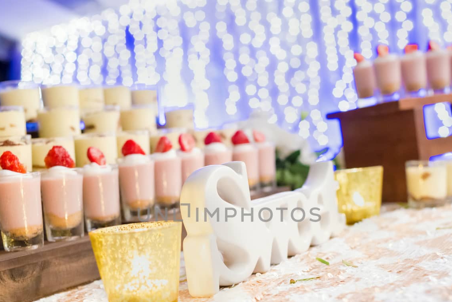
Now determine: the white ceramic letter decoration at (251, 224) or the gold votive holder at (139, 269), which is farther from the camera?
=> the white ceramic letter decoration
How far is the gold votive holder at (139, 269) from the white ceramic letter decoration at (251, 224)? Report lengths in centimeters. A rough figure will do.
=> roughly 13 centimeters
